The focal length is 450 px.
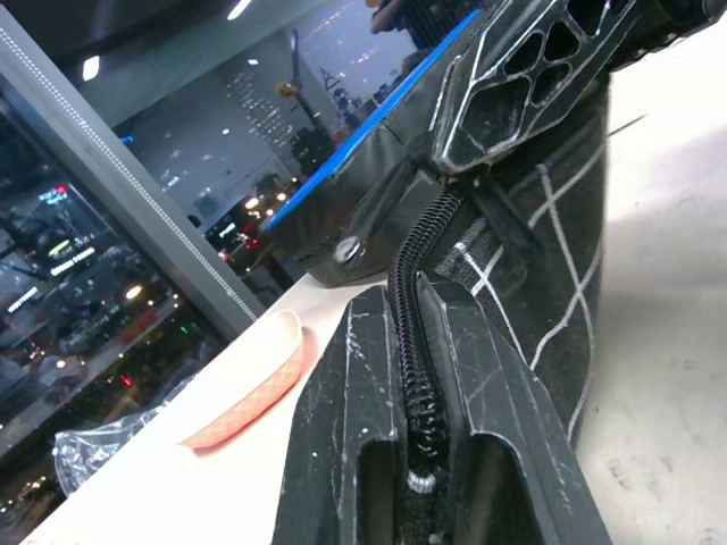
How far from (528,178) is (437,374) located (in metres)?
0.080

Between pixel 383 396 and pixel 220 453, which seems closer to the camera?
pixel 383 396

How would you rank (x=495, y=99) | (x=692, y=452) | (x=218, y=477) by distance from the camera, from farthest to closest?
(x=218, y=477) > (x=692, y=452) > (x=495, y=99)

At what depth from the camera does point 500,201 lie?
4.40 inches

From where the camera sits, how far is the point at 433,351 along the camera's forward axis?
72 mm

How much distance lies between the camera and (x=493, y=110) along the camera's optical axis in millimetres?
101

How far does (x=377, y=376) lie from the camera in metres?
0.064

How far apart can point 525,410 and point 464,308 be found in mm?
21

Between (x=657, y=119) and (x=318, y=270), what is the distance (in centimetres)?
37.0

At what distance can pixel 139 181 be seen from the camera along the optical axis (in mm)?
802

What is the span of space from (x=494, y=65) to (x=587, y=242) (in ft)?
0.223

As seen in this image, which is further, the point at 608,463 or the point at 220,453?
the point at 220,453

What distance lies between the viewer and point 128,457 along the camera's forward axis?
53.0 centimetres

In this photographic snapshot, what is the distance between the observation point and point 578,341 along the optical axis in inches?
5.82

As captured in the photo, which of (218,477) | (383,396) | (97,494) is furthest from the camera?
(97,494)

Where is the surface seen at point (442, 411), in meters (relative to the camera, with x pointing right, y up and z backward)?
(0.011, -0.019, -0.064)

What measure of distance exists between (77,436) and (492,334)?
0.959m

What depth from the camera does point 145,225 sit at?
0.808m

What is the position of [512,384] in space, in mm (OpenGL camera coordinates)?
(21, -15, -63)

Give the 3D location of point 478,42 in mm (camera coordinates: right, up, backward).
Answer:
(25, 52, -99)

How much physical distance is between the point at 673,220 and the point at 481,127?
188mm

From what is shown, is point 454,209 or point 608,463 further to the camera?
point 608,463

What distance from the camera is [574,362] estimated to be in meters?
0.150
